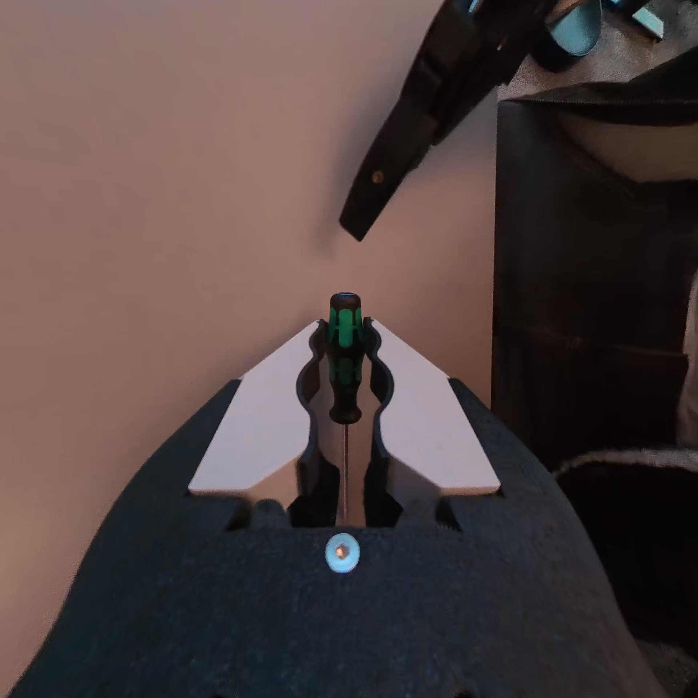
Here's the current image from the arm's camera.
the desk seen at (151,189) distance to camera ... 5.7 inches
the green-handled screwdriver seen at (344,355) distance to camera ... 5.7 inches
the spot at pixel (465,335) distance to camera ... 8.6 inches
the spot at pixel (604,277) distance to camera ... 10.7 inches
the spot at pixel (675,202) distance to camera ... 10.2 inches
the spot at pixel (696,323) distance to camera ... 9.7 inches
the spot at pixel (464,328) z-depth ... 8.5 inches
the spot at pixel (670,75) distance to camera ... 8.5 inches
